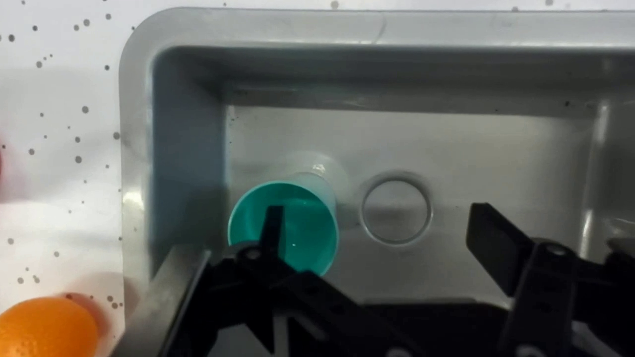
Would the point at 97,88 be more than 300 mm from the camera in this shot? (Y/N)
N
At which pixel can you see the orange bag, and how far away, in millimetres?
Not in view
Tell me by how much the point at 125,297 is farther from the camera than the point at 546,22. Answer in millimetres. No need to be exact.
32
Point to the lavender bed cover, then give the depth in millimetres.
Lavender bed cover not found
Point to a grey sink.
135,109
